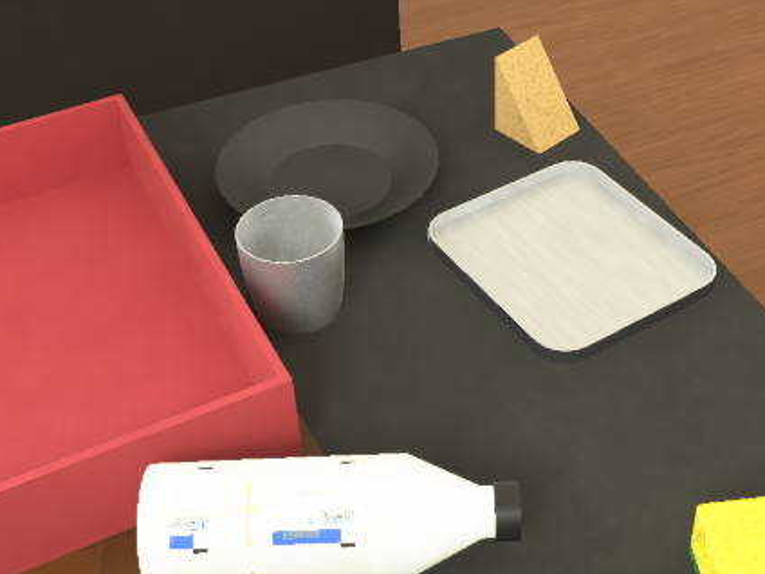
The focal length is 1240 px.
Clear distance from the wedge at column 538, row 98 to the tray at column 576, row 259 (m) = 0.029 m
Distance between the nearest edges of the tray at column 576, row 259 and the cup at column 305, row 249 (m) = 0.069 m
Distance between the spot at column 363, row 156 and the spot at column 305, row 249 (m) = 0.132 m
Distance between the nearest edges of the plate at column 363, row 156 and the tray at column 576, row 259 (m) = 0.017 m
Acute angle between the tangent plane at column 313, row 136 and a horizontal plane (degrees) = 27 deg
